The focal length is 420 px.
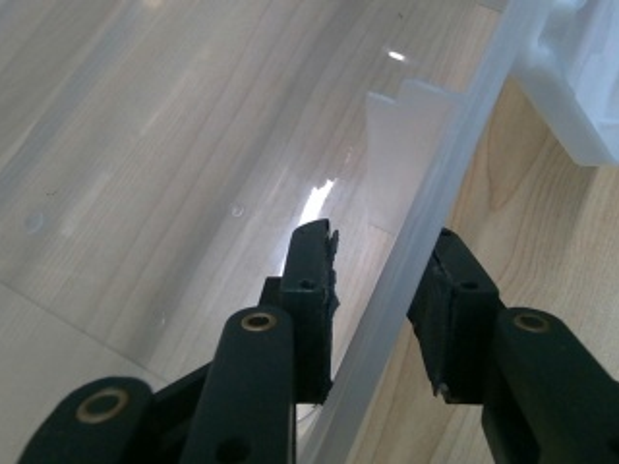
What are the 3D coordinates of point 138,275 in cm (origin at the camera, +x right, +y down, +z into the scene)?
(-7.1, 1.8, 17.9)

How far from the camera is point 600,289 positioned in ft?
0.513

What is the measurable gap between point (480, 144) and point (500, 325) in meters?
0.127

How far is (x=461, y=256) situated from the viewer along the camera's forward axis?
8.4 cm

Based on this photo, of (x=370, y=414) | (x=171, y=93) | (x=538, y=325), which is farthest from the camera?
(x=171, y=93)

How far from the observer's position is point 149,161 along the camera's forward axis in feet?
0.632

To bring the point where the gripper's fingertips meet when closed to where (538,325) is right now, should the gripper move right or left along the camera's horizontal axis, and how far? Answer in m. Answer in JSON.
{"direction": "right", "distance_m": 0.024}

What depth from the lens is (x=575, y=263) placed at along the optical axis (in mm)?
160

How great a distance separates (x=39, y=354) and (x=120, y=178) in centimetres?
8.0

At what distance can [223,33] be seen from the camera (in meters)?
0.207

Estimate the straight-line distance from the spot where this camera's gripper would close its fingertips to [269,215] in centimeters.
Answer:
7.5

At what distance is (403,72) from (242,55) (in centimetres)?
7.7

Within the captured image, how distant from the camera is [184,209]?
18.4cm

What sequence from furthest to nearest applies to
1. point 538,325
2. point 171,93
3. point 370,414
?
point 171,93
point 370,414
point 538,325

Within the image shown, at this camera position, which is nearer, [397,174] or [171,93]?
[397,174]

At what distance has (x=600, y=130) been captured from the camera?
0.113 m

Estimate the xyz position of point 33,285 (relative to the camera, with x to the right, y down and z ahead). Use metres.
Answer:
(-0.117, 0.023, 0.183)

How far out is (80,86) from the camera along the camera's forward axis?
20.8cm

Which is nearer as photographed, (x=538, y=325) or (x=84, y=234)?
(x=538, y=325)

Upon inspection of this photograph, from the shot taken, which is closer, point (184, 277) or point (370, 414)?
point (370, 414)

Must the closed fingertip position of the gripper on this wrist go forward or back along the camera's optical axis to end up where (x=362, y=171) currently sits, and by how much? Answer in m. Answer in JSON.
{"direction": "forward", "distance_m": 0.067}

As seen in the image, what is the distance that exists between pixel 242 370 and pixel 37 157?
18.9 cm

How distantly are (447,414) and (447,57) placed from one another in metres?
0.153

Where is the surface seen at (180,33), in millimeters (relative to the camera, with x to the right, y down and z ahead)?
(-63, -98, 209)

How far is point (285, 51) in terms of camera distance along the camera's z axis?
7.87 inches

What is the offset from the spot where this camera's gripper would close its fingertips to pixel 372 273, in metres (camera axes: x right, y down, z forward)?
(0.010, 0.009, 0.055)

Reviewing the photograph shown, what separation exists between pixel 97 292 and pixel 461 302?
157 millimetres
